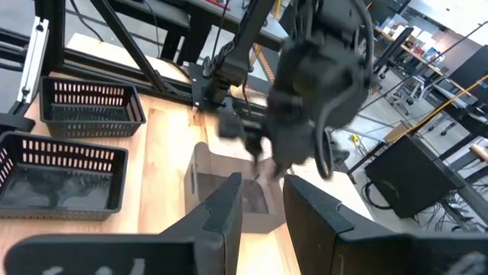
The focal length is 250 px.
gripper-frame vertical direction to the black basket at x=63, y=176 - down
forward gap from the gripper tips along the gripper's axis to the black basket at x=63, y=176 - 23.3 centimetres
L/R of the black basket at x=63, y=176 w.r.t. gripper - left
